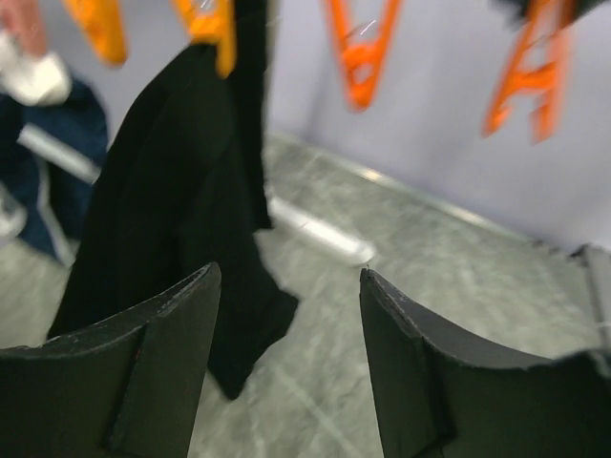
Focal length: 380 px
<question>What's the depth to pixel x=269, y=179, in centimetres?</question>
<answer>59.0 centimetres</answer>
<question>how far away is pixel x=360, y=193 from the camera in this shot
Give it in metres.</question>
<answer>0.616 metres</answer>
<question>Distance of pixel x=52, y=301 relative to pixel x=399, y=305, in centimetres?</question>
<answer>39.8 centimetres</answer>
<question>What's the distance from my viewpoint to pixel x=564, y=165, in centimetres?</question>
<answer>58.2 centimetres</answer>
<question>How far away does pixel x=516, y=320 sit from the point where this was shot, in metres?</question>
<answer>0.493 metres</answer>
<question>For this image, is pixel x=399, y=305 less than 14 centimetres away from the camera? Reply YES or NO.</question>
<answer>YES</answer>
